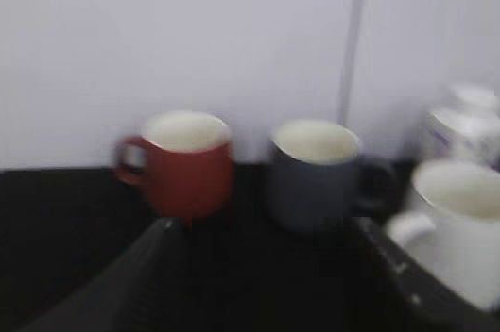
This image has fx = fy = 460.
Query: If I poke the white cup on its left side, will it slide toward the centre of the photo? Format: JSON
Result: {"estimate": "no"}
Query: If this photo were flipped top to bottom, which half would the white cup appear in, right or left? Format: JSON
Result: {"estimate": "right"}
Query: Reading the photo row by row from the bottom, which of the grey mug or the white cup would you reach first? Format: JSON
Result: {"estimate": "the white cup"}
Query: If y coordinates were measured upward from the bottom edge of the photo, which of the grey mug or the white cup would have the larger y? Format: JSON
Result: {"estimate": "the grey mug"}
